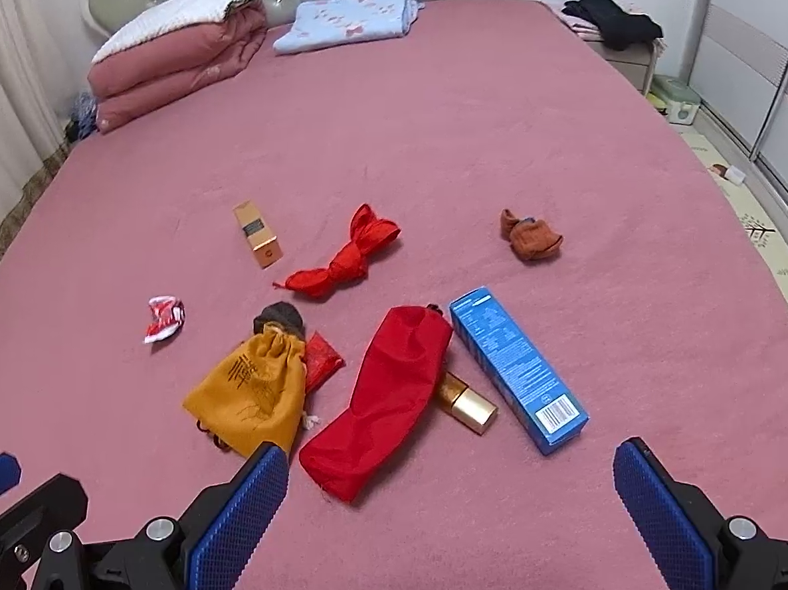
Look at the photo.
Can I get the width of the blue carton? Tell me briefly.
Best guess: 5.1 cm.
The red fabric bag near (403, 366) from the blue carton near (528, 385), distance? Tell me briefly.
Around 11.6 cm.
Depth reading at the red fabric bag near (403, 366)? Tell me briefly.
Somewhere near 37.7 cm.
